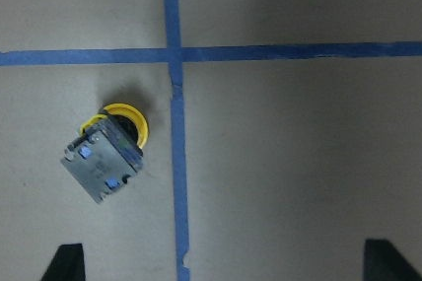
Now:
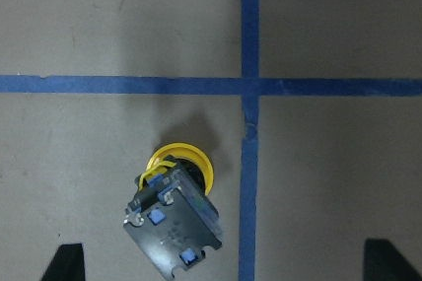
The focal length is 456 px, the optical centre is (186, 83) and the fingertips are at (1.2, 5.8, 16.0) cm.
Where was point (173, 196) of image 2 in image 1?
[98, 136]
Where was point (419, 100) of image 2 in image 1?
[313, 61]
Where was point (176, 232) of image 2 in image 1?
[101, 164]
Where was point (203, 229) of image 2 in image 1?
[123, 161]
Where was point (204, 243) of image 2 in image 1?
[124, 172]
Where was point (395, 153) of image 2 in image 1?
[297, 106]
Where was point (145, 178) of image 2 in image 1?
[84, 128]
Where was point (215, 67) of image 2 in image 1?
[145, 40]
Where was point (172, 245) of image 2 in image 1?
[98, 175]
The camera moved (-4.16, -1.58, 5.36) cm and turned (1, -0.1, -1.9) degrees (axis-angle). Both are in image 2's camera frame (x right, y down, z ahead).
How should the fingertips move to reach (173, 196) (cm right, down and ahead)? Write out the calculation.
In image 1: (98, 136)
Lens distortion: small
Corrected for the turn = (98, 136) rotated by (-1, 0.1, 1.9) degrees = (97, 141)
Disparity in x = 97 − 173 = -76 px
Pixels from centre = 97 − 186 = -89 px
Depth = (focal length × move right − pixels from centre × move ahead) ÷ disparity = (456 × (-4.16) − (-89) × 5.36) ÷ (-76) = (-1896.96 − (-477.04)) ÷ (-76) = -1419.92 ÷ (-76) = 18.7 cm
Right of the camera = (x − centre x) × depth ÷ focal length = (173 − 186) × 18.7 ÷ 456 = -0.5 cm
Down from the camera = (y − centre y) × depth ÷ focal length = (196 − 83) × 18.7 ÷ 456 = 4.6 cm
Offset = (right, down, depth) − fingertips = (-0.5, 4.6, 18.7) − (1.2, 5.8, 16.0) = (-1.7, -1.2, 2.7) cm
If I closed now, would that point be between the fingertips? no
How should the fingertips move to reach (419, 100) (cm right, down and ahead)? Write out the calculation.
In image 1: (313, 61)
Lens distortion: small
Corrected for the turn = (313, 61) rotated by (-1, 0.1, 1.9) degrees = (314, 73)
Disparity in x = 314 − 419 = -105 px
Pixels from centre = 314 − 186 = 128 px
Depth = (focal length × move right − pixels from centre × move ahead) ÷ disparity = (456 × (-4.16) − 128 × 5.36) ÷ (-105) = (-1896.96 − 686.08) ÷ (-105) = -2583.04 ÷ (-105) = 24.6 cm
Right of the camera = (x − centre x) × depth ÷ focal length = (419 − 186) × 24.6 ÷ 456 = 12.6 cm
Down from the camera = (y − centre y) × depth ÷ focal length = (100 − 83) × 24.6 ÷ 456 = 0.9 cm
Offset = (right, down, depth) − fingertips = (12.6, 0.9, 24.6) − (1.2, 5.8, 16.0) = (11.4, -4.9, 8.6) cm
If I closed now, would that point be between the fingertips? no
